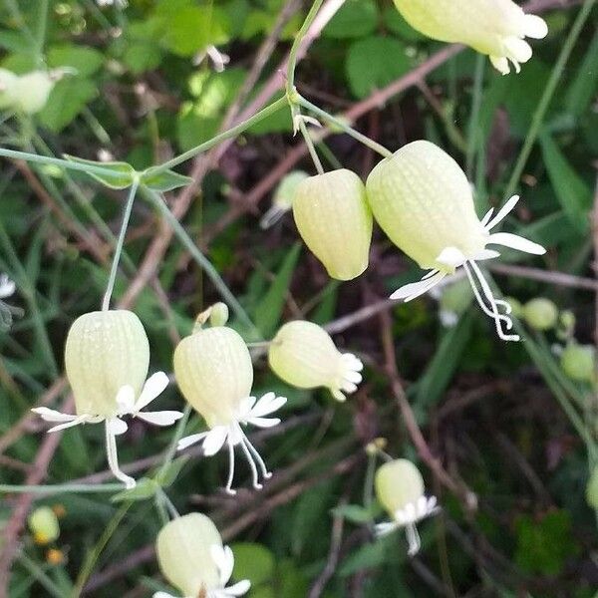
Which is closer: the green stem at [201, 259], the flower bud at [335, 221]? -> flower bud
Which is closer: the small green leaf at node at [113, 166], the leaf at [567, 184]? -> small green leaf at node
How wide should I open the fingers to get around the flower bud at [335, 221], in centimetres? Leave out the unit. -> 0.9
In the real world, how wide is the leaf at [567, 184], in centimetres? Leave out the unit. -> 0.5
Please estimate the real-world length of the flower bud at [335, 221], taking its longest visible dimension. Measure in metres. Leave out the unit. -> 0.014
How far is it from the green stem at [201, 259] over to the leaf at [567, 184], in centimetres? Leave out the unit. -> 7.4
